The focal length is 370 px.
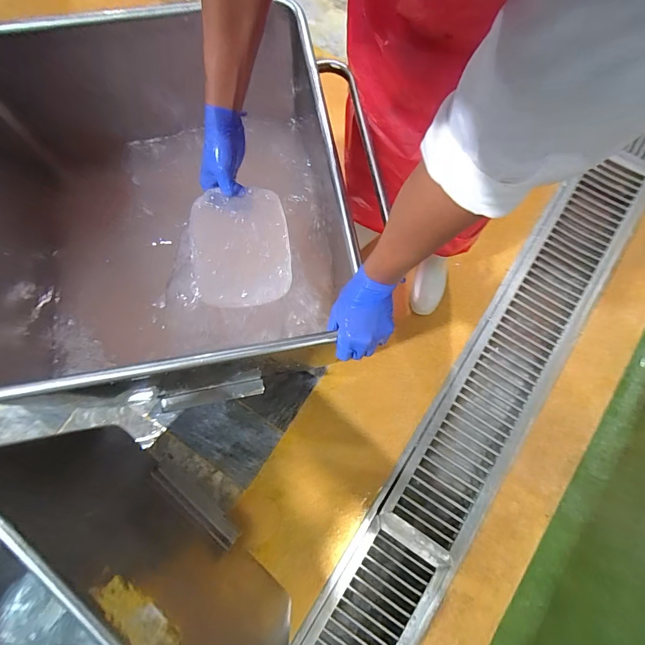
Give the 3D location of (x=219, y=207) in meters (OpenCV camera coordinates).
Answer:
(-0.152, -0.170, 0.539)

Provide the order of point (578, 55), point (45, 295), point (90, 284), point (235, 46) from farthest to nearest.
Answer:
point (90, 284) → point (45, 295) → point (235, 46) → point (578, 55)

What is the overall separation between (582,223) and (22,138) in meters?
1.738

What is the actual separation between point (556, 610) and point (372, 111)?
1325mm

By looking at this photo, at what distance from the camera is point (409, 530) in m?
1.193

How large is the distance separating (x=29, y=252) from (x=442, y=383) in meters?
1.172

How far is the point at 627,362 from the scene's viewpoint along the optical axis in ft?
3.995

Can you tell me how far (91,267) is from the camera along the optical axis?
97.4cm

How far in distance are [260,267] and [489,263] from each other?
39.40 inches

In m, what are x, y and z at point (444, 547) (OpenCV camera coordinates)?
(0.378, 0.698, 1.137)

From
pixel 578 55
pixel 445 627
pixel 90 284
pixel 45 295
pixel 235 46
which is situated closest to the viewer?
pixel 578 55

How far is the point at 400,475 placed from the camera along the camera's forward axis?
1.141 m

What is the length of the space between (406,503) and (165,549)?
2.480 ft

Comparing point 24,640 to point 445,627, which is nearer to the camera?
point 24,640

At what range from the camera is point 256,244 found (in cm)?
54.9

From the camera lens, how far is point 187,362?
1.700ft

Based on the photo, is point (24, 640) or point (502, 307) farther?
point (502, 307)

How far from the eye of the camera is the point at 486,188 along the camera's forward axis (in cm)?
29.0

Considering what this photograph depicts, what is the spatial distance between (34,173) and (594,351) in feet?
5.588

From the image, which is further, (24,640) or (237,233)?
(24,640)

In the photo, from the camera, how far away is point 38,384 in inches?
19.38

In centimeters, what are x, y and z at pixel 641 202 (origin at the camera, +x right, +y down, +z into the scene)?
(113.4, -42.7, 129.9)

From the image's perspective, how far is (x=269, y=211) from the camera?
0.554 metres
